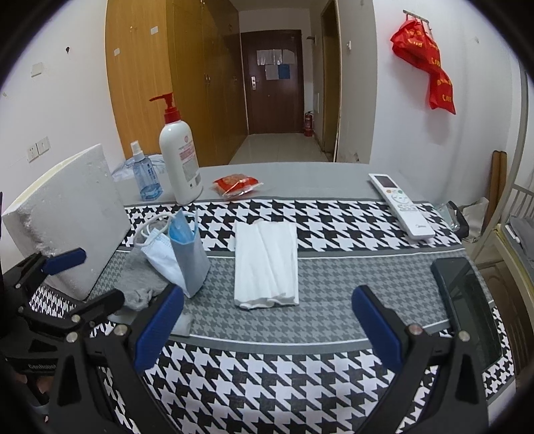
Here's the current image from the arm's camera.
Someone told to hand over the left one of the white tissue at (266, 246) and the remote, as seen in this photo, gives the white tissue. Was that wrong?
no
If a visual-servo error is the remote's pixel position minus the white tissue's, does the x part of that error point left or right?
right
